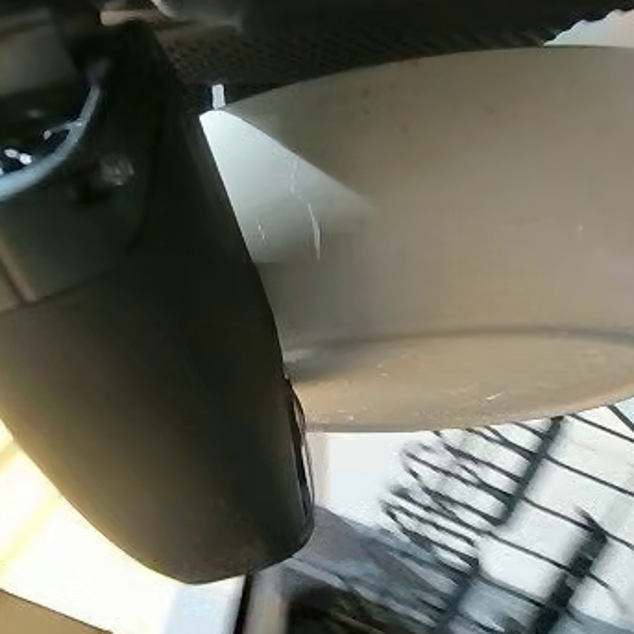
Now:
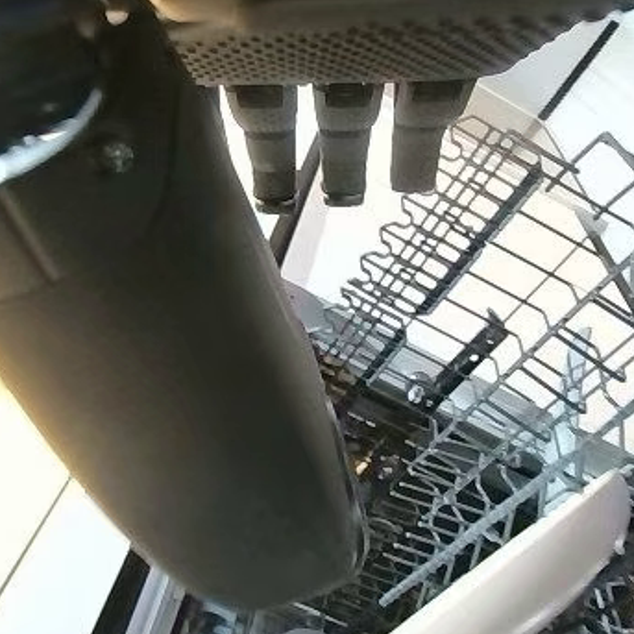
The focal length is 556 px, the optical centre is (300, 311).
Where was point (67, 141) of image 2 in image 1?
moved
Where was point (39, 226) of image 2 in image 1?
on the gripper
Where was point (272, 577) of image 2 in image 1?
on the gripper
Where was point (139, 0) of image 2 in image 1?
on the gripper
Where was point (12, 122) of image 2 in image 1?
on the gripper
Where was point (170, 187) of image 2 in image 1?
on the gripper
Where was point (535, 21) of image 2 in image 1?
on the gripper
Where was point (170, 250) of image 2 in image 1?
on the gripper
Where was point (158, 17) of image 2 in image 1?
on the gripper
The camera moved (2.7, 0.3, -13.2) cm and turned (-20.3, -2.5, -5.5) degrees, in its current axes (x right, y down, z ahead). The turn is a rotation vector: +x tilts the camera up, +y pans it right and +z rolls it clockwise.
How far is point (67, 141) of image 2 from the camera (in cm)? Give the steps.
Match in image 1: it moved, so can't triangulate
Estimated depth ≈ 5.2 cm
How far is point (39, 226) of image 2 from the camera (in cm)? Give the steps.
Match in image 1: it moves with the camera, so can't triangulate
Estimated depth ≈ 5.4 cm
